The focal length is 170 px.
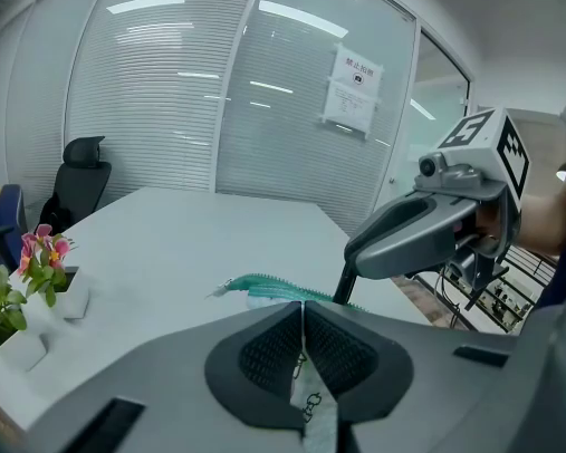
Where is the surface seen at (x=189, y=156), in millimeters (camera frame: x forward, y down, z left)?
(790, -356, 492)

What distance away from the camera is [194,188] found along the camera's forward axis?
2.827ft

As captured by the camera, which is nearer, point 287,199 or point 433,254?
point 433,254

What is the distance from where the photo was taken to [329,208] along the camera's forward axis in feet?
3.500

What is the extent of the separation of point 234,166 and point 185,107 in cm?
40.1

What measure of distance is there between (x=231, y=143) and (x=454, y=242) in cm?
93.2

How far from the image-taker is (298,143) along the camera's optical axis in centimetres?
86.2

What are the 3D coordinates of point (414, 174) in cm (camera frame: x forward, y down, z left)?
(161.0, -62.2, -156.4)

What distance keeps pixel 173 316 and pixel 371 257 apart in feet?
1.018

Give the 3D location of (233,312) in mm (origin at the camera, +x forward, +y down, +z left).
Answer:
(278, 152, 89)

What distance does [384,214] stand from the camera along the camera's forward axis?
145 millimetres

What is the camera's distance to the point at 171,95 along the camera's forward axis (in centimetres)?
63.9

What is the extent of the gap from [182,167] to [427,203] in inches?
39.21

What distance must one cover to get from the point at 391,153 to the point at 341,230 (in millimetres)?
766

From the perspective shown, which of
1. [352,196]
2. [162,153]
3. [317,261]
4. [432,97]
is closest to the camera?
[317,261]

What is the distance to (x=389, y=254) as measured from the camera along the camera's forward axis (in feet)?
0.325

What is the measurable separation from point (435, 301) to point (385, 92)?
2.143 metres

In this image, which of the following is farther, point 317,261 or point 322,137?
point 322,137

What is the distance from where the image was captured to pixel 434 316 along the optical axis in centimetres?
119.5

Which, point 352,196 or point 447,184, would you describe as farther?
point 352,196

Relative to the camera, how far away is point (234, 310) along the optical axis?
28.3cm

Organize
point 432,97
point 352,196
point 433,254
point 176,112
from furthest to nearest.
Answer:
point 432,97
point 352,196
point 176,112
point 433,254

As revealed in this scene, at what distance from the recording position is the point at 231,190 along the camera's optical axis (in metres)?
0.909
